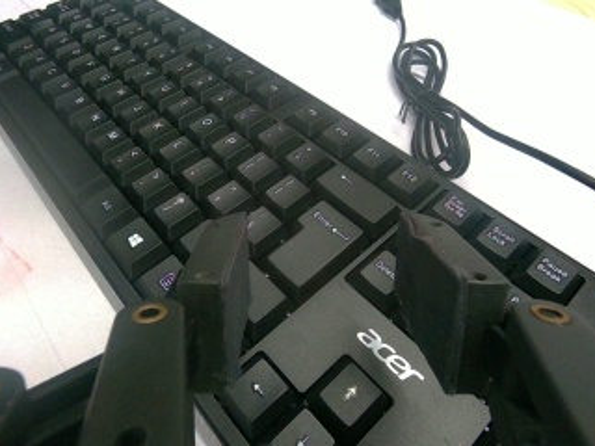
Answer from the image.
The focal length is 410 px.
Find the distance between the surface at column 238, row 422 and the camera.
Looks like 11.5 centimeters.

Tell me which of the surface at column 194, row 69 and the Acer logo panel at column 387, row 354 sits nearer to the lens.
the Acer logo panel at column 387, row 354

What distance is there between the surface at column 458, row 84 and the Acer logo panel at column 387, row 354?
Roughly 18.5 centimeters.

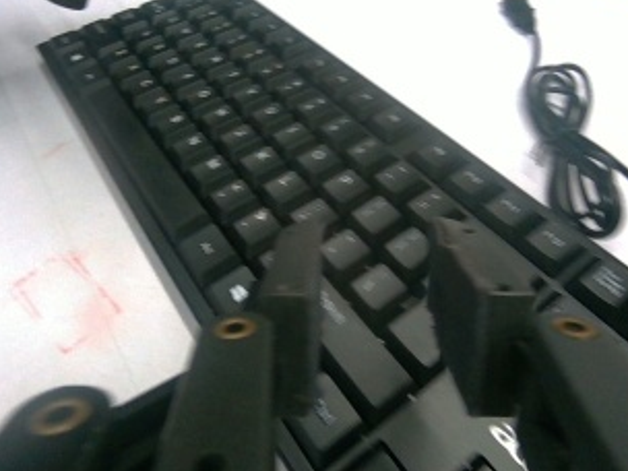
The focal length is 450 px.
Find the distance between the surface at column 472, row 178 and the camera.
Looks like 17.2 centimeters.

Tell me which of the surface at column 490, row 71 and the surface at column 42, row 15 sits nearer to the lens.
the surface at column 490, row 71

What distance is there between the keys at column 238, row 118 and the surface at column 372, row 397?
Roughly 13.7 centimeters.

